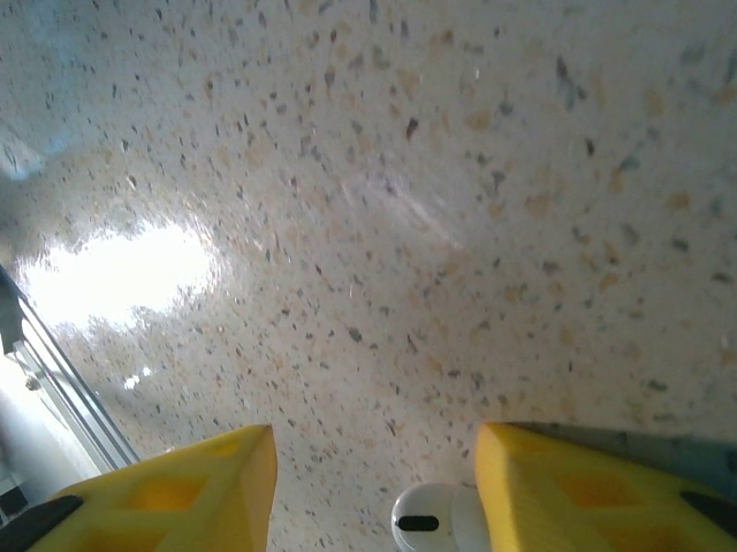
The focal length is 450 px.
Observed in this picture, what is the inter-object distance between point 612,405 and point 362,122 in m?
0.065

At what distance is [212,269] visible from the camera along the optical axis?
0.436 ft

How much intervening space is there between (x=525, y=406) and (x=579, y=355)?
0.016m

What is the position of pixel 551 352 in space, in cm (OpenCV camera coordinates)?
(3.1, 1.2, 7.6)

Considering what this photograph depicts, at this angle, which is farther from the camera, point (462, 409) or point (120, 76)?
point (120, 76)

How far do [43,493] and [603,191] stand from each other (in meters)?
0.671

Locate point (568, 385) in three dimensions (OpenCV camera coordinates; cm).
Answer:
(3.4, 1.8, 7.6)

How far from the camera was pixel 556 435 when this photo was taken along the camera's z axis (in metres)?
0.081

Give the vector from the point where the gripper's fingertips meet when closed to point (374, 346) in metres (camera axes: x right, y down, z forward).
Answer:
(0.000, -0.020, 0.009)

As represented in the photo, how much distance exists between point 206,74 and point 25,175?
15.2cm

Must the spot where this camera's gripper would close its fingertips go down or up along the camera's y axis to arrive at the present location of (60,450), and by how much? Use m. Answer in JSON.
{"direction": "down", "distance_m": 0.106}

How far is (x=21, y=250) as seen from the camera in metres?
0.246

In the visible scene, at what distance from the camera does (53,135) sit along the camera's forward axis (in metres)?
0.170

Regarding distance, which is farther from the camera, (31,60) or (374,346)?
(31,60)

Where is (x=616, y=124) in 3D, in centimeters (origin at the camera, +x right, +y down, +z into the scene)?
(3.3, -2.1, 6.0)

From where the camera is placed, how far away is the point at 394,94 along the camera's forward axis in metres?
0.078

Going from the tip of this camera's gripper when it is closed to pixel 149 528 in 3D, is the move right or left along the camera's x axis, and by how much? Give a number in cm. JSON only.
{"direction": "left", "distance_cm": 3.0}

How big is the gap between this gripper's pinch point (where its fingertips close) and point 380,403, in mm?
15

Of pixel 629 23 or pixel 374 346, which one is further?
pixel 374 346

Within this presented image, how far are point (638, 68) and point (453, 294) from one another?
0.147 feet

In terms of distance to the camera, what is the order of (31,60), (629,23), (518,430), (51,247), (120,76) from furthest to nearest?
(51,247) → (31,60) → (120,76) → (518,430) → (629,23)

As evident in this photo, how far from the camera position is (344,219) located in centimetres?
9.4

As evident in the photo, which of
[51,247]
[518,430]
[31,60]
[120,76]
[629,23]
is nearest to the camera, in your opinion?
[629,23]

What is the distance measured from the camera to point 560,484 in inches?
2.71

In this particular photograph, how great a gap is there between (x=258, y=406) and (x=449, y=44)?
0.116 metres

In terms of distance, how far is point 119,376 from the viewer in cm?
21.6

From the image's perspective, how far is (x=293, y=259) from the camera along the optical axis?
4.29 inches
